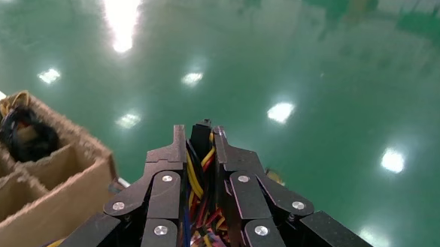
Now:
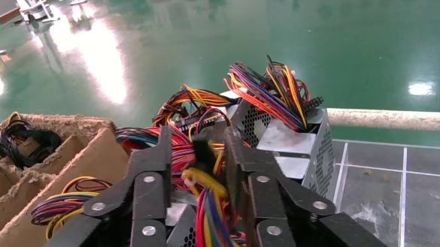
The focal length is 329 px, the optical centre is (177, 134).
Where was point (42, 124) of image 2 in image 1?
[47, 117]
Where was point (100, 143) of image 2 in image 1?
[94, 174]
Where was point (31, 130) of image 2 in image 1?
[35, 120]
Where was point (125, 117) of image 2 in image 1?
[121, 82]
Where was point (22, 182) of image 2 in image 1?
[10, 177]
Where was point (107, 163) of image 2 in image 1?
[93, 191]
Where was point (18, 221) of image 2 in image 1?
out of view
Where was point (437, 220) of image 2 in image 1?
out of view
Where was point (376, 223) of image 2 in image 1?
out of view
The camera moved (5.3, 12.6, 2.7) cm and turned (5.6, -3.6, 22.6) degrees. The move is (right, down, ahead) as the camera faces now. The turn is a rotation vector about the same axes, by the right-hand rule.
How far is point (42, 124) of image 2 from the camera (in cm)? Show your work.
Match in image 1: (47, 117)
Lens distortion: small
Corrected for the turn = (47, 117) rotated by (-5.6, 3.6, -22.6) degrees = (79, 195)
Shift in y = 195 - 124 = 71 px
Pixels from centre = 195 - 134 = 61 px
Depth = (focal length * move down - pixels from centre * move ahead) / shift = (329 * 12.6 - 61 * 2.7) / 71 = (4145.4 - 164.7) / 71 = 3980.7 / 71 = 56.1 cm
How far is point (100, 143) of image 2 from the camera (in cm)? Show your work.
Match in image 1: (94, 174)
Lens distortion: small
Corrected for the turn = (94, 174) rotated by (-5.6, 3.6, -22.6) degrees = (142, 231)
Shift in y = 231 - 143 = 88 px
Pixels from centre = 231 - 134 = 97 px
Depth = (focal length * move down - pixels from centre * move ahead) / shift = (329 * 12.6 - 97 * 2.7) / 88 = (4145.4 - 261.9) / 88 = 3883.5 / 88 = 44.1 cm
